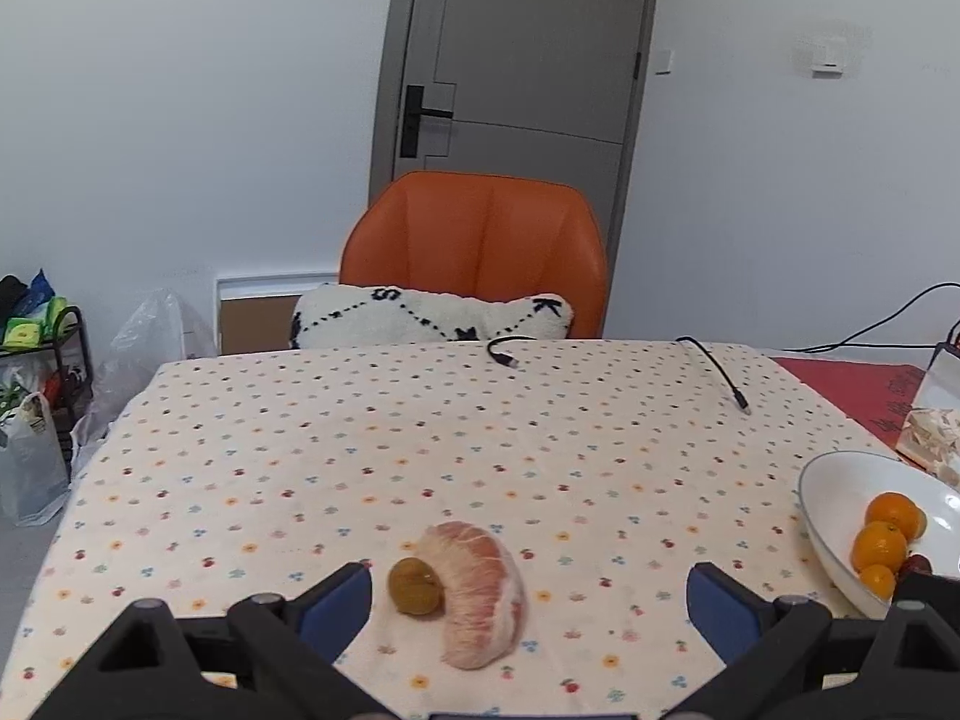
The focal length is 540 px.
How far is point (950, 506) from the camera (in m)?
0.342
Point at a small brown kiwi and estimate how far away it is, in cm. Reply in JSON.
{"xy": [415, 590], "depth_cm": 24.2}
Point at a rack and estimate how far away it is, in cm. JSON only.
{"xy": [72, 387], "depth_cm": 126.0}
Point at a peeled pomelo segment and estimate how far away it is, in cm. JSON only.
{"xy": [479, 577], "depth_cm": 25.5}
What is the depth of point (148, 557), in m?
0.243
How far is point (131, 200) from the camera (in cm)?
119.4
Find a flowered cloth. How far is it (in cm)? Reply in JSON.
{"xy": [616, 465], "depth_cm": 38.8}
